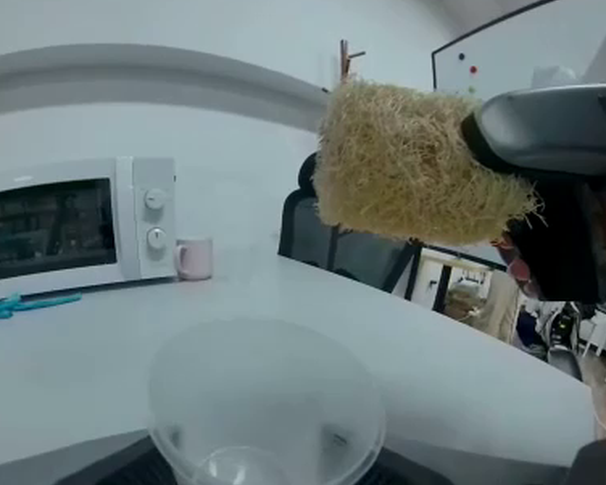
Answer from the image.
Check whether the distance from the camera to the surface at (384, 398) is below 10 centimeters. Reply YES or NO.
NO

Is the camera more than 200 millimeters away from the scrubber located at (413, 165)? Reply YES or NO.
NO

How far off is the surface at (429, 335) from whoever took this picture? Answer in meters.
That's 0.330 meters.

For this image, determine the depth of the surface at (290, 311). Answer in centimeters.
Approximately 36.5 centimeters.

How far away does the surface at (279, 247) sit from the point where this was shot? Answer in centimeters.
91.5 centimeters.

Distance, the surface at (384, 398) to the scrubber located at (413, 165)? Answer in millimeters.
Best guess: 192 millimeters.

